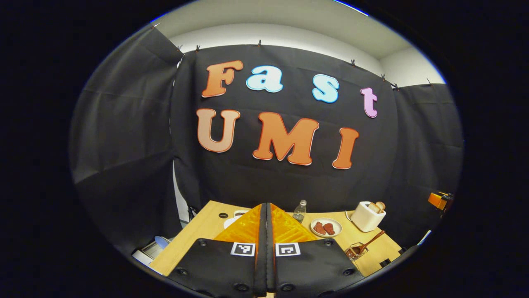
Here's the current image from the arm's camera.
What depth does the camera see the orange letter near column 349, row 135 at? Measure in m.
0.74
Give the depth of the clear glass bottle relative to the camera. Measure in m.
0.57
